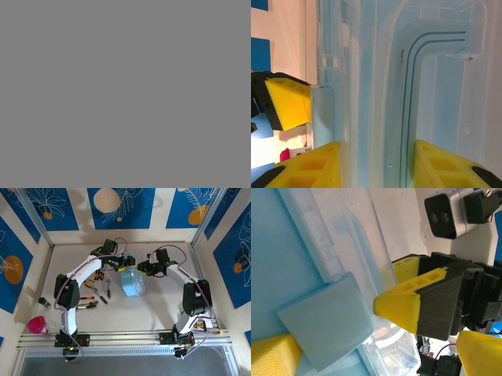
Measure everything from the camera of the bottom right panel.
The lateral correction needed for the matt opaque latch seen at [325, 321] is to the left.
